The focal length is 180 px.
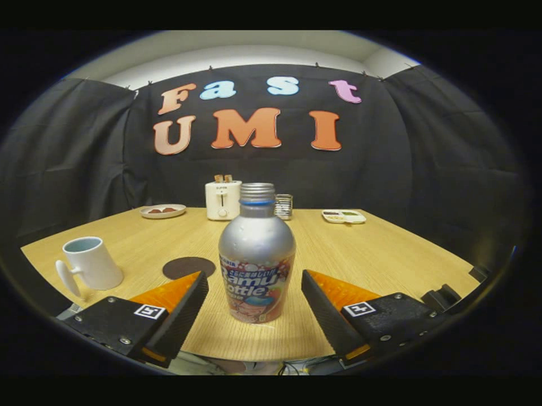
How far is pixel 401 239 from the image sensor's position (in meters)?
0.44

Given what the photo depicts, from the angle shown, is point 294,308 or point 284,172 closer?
point 294,308

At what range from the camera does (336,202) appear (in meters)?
1.00

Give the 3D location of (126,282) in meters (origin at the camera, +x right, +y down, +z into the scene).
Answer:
(-0.241, 0.159, 0.205)

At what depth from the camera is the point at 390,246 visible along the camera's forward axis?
0.40 metres

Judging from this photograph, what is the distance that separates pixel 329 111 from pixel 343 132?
162 mm

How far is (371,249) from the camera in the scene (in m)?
0.40

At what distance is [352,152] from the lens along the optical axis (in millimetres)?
940

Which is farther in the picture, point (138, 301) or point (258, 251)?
point (258, 251)

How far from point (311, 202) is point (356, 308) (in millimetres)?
956

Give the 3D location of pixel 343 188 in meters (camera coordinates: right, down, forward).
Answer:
(0.416, -0.094, 0.979)

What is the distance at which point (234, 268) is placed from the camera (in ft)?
0.48

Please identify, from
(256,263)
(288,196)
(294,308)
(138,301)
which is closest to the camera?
(138,301)

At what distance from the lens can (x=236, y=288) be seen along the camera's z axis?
0.15 metres

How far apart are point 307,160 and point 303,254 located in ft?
2.33

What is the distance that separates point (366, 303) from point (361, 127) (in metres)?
1.14

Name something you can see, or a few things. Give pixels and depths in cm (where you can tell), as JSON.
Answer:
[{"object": "wooden table", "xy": [379, 254], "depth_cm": 36.6}, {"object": "white toaster", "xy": [222, 199]}, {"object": "dark round coaster", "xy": [188, 266]}, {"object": "white cup", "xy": [91, 264]}, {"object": "shallow tray", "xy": [343, 216]}, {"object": "small plate", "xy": [162, 211]}]

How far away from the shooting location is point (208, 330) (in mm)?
147
